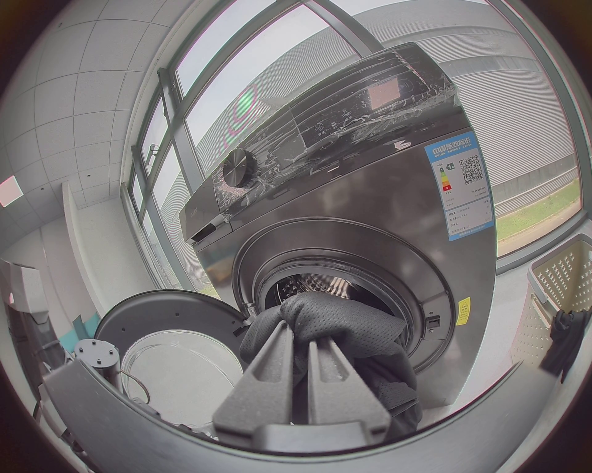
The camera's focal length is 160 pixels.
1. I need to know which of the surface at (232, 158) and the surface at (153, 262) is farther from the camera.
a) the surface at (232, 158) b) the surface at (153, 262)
b
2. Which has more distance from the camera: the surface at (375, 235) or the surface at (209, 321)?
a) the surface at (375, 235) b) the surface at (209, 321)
b
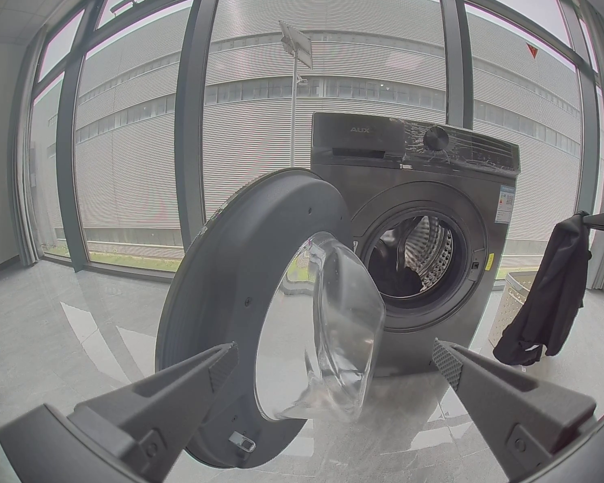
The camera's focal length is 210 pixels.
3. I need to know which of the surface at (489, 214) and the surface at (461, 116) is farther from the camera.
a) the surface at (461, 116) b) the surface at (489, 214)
a
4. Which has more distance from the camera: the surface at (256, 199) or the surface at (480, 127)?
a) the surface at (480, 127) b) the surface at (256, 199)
a
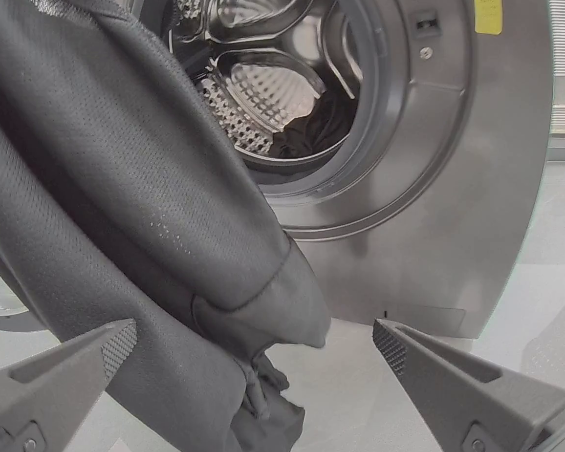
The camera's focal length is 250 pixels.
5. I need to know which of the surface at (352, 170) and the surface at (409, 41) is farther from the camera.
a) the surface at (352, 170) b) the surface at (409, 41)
a
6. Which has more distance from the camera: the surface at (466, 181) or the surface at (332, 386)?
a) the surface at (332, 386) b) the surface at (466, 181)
a
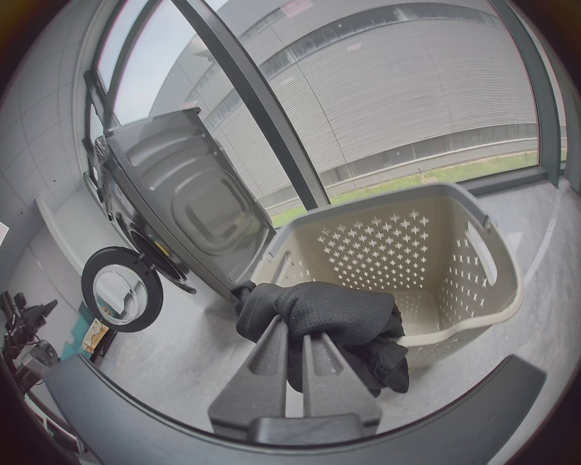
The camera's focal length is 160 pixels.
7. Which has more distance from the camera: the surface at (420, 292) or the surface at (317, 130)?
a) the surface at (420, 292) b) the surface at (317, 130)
b
